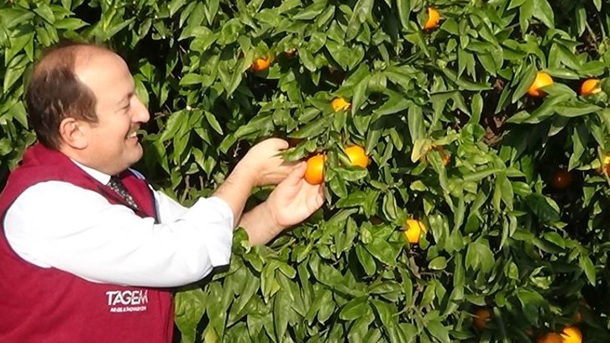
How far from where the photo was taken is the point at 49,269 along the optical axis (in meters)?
2.11

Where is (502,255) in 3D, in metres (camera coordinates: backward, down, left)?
(-2.26, 0.19, -0.44)

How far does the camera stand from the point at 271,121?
2233 millimetres

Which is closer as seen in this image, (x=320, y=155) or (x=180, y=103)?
(x=320, y=155)

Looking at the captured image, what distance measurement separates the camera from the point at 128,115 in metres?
2.19

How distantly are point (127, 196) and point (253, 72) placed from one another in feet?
1.32

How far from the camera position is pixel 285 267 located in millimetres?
2215

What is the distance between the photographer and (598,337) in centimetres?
242

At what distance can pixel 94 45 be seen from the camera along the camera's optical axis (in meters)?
2.18

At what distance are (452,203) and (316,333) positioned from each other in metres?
0.43

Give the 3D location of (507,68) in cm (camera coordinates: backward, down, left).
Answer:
(-223, -22, -44)

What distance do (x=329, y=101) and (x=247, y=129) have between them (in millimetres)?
199

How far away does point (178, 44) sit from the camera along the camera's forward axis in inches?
98.5

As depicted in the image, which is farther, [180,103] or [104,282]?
[180,103]

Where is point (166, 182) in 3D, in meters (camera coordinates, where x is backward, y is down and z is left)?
(-2.57, 0.03, 0.35)

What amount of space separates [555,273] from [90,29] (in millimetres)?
1218

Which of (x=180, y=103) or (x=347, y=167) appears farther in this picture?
(x=180, y=103)

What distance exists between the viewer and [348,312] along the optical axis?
2177 millimetres

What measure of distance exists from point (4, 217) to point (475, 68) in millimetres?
1068

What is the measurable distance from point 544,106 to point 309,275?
2.02 ft

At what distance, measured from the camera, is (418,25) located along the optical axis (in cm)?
224
